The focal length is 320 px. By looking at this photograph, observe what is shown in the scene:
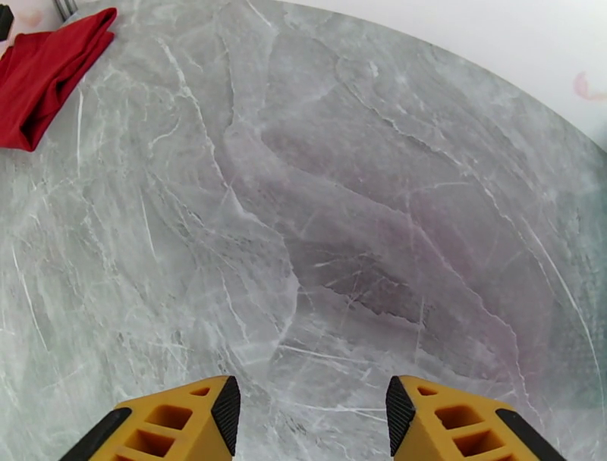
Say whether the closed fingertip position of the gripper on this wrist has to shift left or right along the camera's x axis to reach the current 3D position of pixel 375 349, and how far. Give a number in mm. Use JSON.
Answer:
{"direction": "right", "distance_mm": 42}

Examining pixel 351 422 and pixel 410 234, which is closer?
pixel 351 422

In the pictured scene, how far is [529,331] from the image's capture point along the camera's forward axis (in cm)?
22.3

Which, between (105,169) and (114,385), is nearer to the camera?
(114,385)

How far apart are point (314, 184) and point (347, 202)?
0.029m

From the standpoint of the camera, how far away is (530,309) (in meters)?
0.229

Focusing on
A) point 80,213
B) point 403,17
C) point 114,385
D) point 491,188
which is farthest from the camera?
point 403,17

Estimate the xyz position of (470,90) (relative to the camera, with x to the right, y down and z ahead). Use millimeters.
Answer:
(182, -163, 305)

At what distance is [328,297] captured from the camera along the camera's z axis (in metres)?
0.222

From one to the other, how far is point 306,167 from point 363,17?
0.241m

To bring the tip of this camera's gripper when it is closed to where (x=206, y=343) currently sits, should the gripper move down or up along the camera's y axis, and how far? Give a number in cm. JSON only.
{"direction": "down", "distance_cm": 2.9}

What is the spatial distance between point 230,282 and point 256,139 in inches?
4.73

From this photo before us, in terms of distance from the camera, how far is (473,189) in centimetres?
26.2

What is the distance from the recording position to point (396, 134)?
272mm

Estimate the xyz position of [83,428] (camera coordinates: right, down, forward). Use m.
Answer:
(-0.190, 0.162, 0.166)

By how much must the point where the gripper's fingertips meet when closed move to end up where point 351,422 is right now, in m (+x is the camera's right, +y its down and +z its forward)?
(0.025, 0.085, 0.104)

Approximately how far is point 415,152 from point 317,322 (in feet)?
0.548

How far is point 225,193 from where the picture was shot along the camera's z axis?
0.241 m

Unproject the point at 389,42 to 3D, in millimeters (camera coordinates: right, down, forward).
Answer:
(91, -222, 318)

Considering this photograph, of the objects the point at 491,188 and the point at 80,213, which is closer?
the point at 80,213

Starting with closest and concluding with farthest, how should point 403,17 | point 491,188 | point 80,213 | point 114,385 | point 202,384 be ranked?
point 202,384 → point 114,385 → point 80,213 → point 491,188 → point 403,17

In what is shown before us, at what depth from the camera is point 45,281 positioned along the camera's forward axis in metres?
0.202

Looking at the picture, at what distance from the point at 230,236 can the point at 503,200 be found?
245 mm

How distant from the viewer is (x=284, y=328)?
21.3 centimetres

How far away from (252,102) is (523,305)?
0.306 metres

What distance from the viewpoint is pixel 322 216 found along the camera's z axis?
0.790 feet

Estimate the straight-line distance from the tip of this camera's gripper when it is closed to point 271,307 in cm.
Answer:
13.0
